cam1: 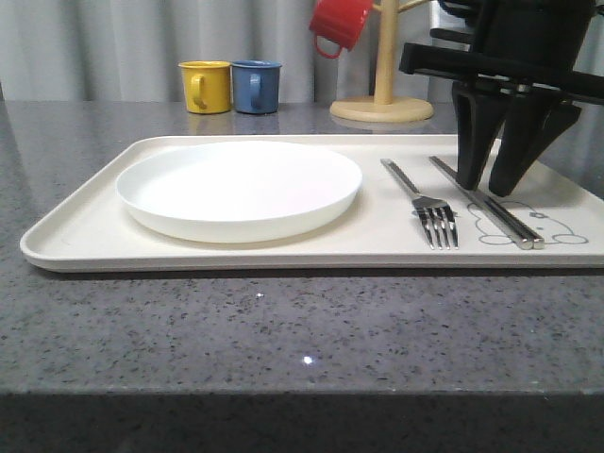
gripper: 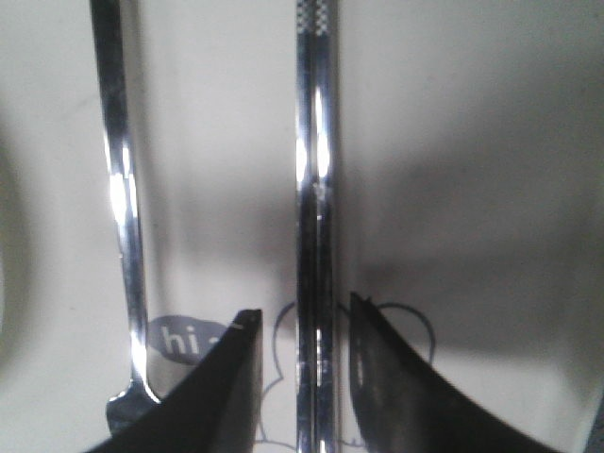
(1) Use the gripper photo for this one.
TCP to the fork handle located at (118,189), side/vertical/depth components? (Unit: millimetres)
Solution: left 53 millimeters, up 32 millimeters and forward 25 millimeters
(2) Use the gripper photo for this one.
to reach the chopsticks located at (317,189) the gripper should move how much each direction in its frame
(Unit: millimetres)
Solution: right 1 millimeter, up 35 millimeters and forward 17 millimeters
